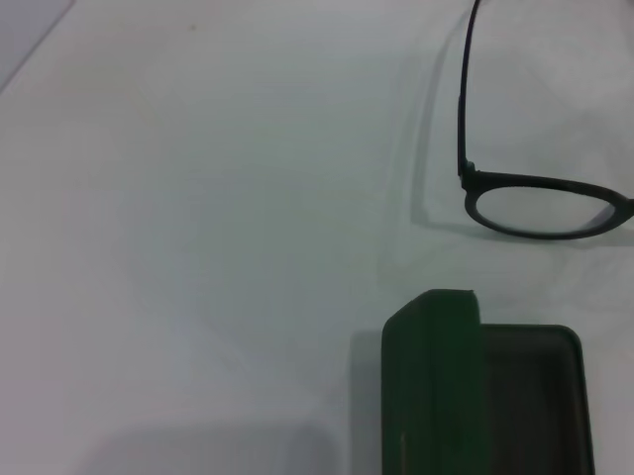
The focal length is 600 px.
how far is the spot at (260, 119) from the spot at (162, 38) in real life
Roughly is fine. 81 mm
how far is the spot at (600, 344) from the spot at (560, 153) in real life
Roughly is fine. 93 mm
how far is the spot at (264, 71) from the spot at (221, 253) in real life
Roughly is fine. 106 mm
Depth of the spot at (264, 71) from the viewer? Roughly is fine. 331 mm
How far off is the spot at (600, 344) from whoever took this picture? Roughly is fine. 266 mm
What distance separates the spot at (162, 38) from the camera? Roughly is fine. 348 mm
The spot at (260, 119) is how far from the camera? Roughly is fine. 322 mm
